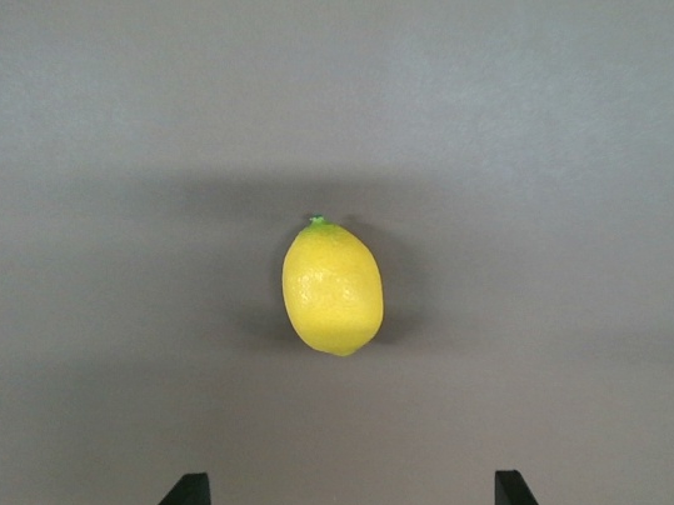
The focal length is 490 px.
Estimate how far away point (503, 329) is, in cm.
35.8
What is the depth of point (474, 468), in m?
0.39
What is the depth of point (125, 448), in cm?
40.0
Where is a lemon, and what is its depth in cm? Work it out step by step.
Pixel: (330, 274)
Endpoints: (333, 224), (333, 354)
Span in the image = 354 - 224 = 130 px
True span ≈ 8.3 cm
Distance = focal length * true span / span in the image = 490 * 8.3 / 130 = 31.3 cm
